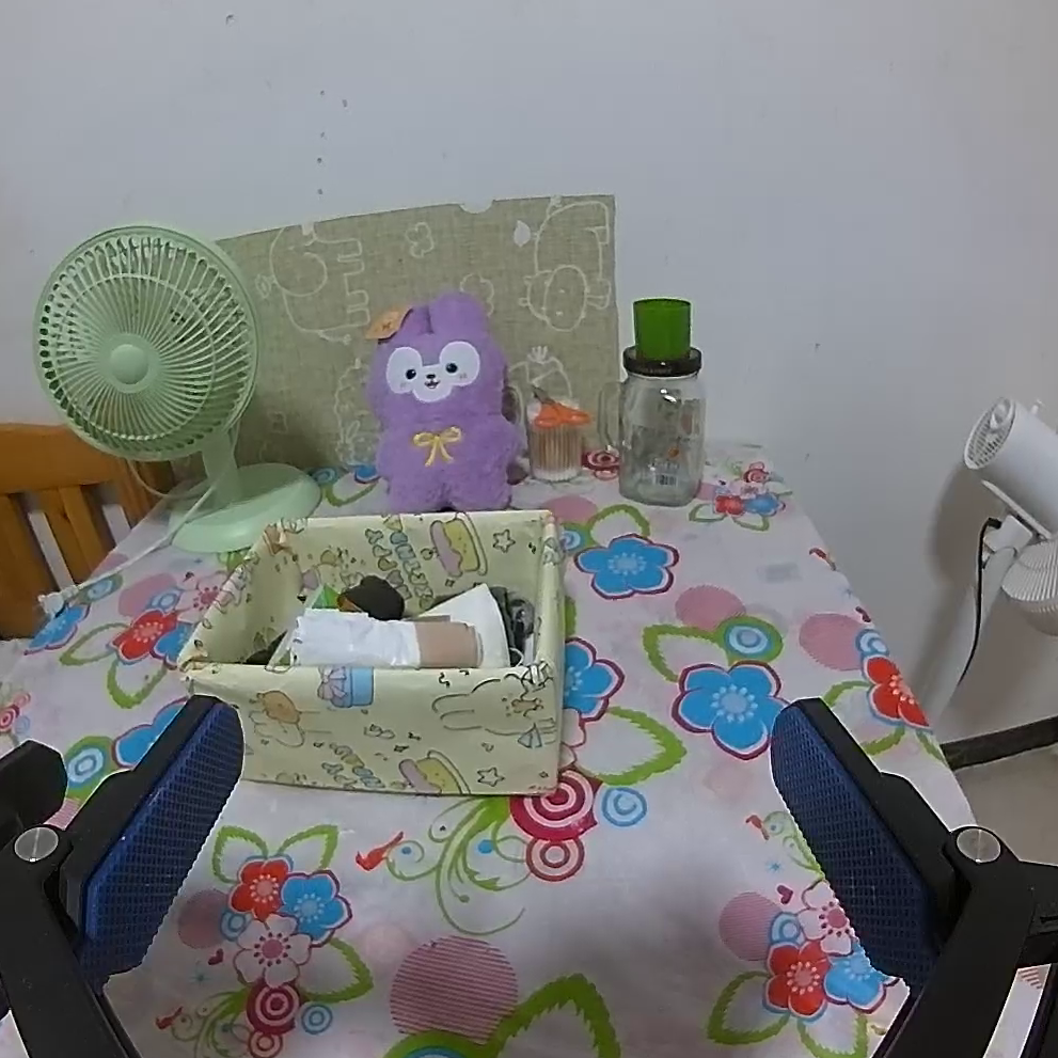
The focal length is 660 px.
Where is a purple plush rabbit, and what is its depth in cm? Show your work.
Position in the image: (441, 406)
Edge pixels: (374, 415), (504, 397)
Apparent span = sqrt((504 - 374)^2 + (415 - 397)^2) = 131 px
Real span: about 12.7 cm
Depth = focal length * real span / apparent span = 660 * 12.7 / 131 = 64.0 cm
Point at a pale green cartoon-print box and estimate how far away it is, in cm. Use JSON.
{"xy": [394, 727], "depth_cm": 30.8}
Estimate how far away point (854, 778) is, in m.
0.083
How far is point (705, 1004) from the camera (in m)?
0.220
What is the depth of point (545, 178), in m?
0.599
